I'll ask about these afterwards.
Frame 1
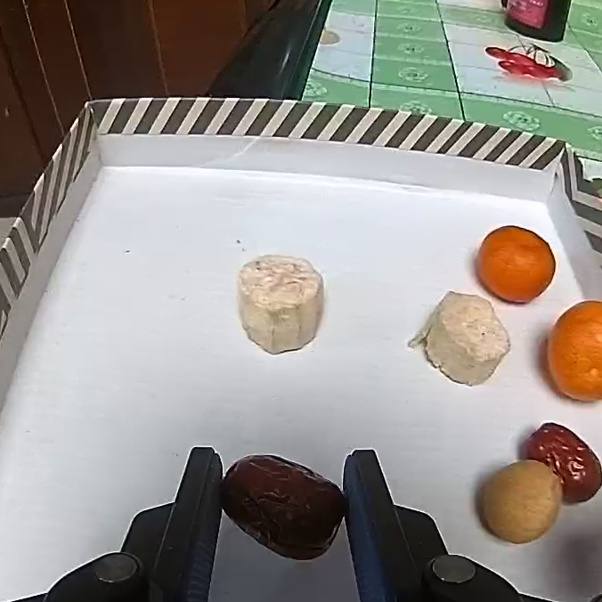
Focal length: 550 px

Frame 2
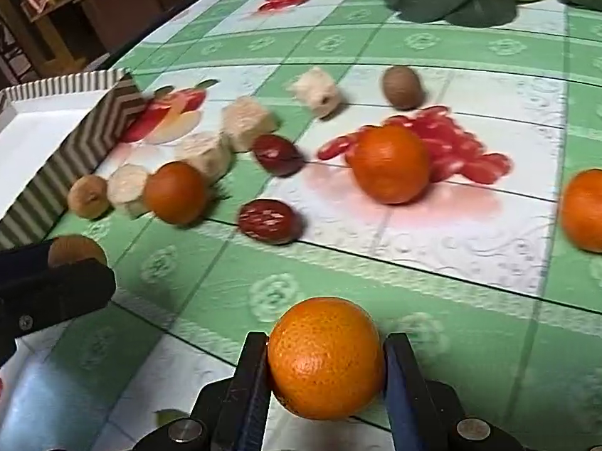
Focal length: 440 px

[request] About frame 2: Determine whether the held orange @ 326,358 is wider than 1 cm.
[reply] yes
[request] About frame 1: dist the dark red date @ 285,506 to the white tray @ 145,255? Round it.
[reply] About 13 cm apart.
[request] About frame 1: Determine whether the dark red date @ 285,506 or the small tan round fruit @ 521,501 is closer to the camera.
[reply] The dark red date is the nearer one.
